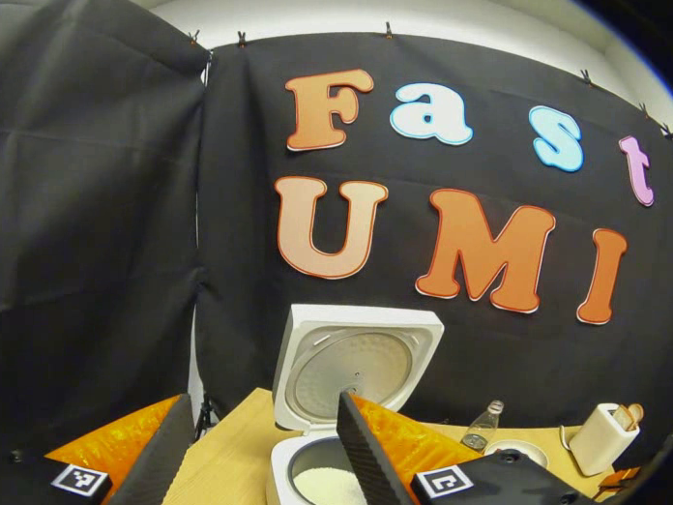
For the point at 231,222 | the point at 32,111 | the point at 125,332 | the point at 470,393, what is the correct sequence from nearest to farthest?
the point at 32,111, the point at 125,332, the point at 470,393, the point at 231,222

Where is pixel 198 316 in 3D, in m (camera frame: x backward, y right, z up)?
(-0.964, -0.469, -0.252)

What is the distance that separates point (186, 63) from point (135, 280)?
869 millimetres

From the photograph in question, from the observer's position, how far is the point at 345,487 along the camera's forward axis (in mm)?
368

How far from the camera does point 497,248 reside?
741 mm

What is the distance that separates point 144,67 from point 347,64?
2.045 feet

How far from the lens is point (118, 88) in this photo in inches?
22.01

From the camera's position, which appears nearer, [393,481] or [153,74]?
[393,481]

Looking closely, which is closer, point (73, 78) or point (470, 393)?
point (73, 78)

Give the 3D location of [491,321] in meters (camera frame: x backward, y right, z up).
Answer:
(-0.749, 0.433, -0.196)

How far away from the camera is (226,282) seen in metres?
0.959

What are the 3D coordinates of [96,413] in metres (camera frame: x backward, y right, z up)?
(-0.518, -0.602, -0.483)

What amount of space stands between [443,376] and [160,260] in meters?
0.904

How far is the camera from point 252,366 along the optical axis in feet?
3.295

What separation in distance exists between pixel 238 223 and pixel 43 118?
2.237ft

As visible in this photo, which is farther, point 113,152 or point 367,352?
point 113,152

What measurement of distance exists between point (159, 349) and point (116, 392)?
214mm

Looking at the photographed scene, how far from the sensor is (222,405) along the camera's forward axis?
0.987 metres

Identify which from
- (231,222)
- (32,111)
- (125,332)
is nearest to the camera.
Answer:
(32,111)

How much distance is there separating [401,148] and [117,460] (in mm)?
883

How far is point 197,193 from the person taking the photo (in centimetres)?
94.6

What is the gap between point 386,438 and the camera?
9.8cm

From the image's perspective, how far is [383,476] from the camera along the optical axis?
0.245ft
